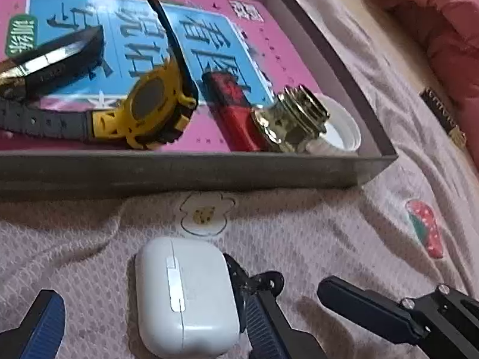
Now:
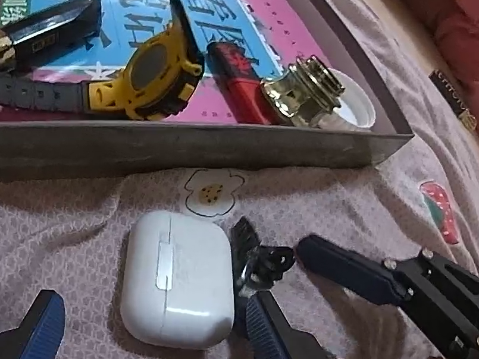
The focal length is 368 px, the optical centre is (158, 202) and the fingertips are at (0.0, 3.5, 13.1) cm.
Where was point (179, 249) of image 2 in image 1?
[185, 272]
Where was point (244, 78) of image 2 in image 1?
[236, 105]
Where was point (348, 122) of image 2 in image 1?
[334, 146]
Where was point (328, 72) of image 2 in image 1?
[315, 100]
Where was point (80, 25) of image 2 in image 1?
[84, 56]
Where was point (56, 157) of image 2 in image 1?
[63, 181]
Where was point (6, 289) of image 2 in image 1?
[19, 299]
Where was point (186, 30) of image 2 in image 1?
[181, 66]
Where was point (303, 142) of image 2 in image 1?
[291, 166]
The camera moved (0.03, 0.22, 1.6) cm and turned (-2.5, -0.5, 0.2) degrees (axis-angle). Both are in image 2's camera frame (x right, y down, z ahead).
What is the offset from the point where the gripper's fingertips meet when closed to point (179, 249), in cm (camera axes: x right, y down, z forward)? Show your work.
In image 1: (185, 272)
Lens distortion: small
With the camera's turn undone = (185, 272) rotated by (2.5, 0.5, -0.2) degrees = (188, 255)
Parallax in x = 188 - 179 = 9 px, too small to triangulate
Depth ≈ 14.2 cm
Right of the camera = (x - centre x) * depth / focal length = (179 - 158) * 14.2 / 368 = 0.8 cm
Down from the camera = (y - centre y) * depth / focal length = (249 - 202) * 14.2 / 368 = 1.8 cm
Offset = (right, down, depth) - fingertips = (0.8, 1.8, 14.2) - (0.0, 3.5, 13.1) = (0.8, -1.7, 1.1) cm
Would the fingertips close on that exact spot? no
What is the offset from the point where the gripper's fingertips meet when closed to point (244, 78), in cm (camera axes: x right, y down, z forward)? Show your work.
In image 1: (236, 105)
Lens distortion: too large to triangulate
Depth ≈ 19.2 cm
Right of the camera ≈ 4.7 cm
Down from the camera ≈ -6.9 cm
Offset = (right, down, depth) - fingertips = (4.7, -6.9, 19.2) - (0.0, 3.5, 13.1) = (4.7, -10.4, 6.1) cm
Would the fingertips close on that exact spot? no
